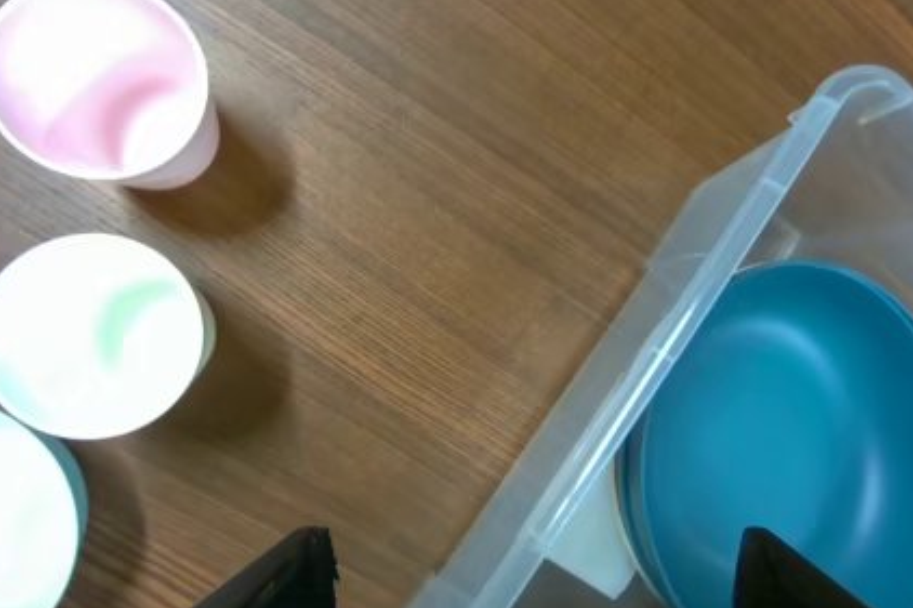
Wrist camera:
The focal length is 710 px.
**Would the container at (868, 193) be too far for the gripper if its fingertips can move just 40 cm?**
No.

**Please say whether the container at (868, 193) appears left or right of the pink cup in the photo.**
right

**What vertical direction in the picture is the pink cup from the container at (868, 193), up or down?**
up

